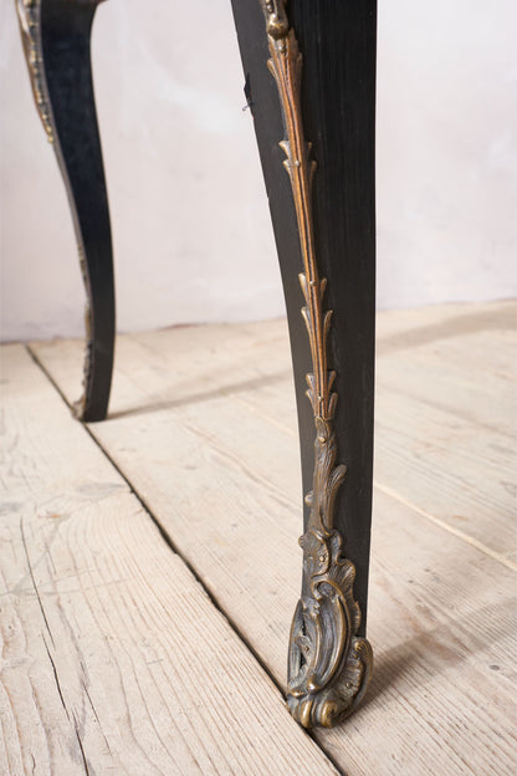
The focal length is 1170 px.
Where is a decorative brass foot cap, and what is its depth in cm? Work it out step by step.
Location: (326, 664)
Endpoints: (327, 591), (327, 726)
Size in pixels = 726 - 591 = 135 px
Actual size ≈ 9.0 cm
Depth = focal length × actual size / size in pixels = 1170 × 9.0 / 135 = 78.0 cm
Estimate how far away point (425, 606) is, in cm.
90.9
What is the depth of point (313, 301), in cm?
73.9
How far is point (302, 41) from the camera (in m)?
0.697
